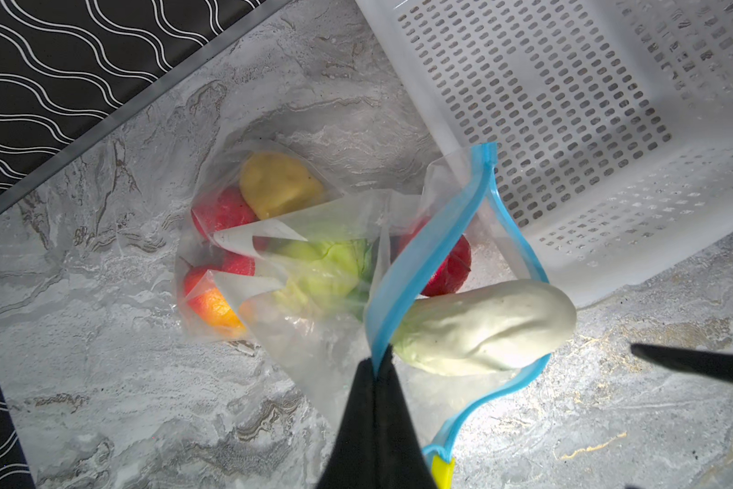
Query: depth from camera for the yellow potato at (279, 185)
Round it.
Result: The yellow potato at (279, 185) sits about 0.30 meters away.
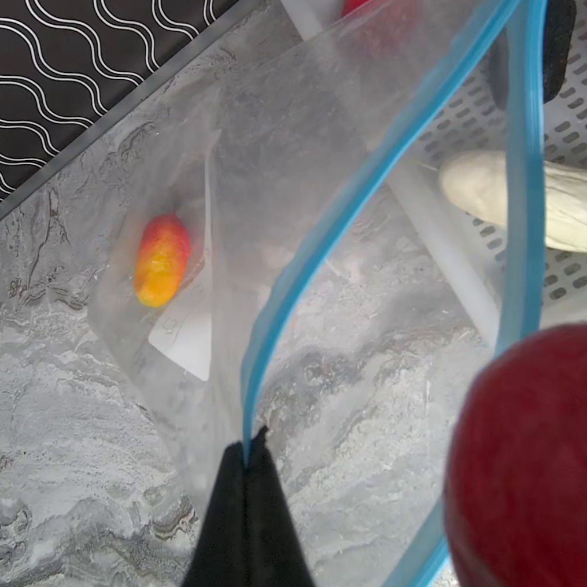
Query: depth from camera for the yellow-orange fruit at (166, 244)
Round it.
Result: The yellow-orange fruit at (166, 244) sits about 0.35 meters away.
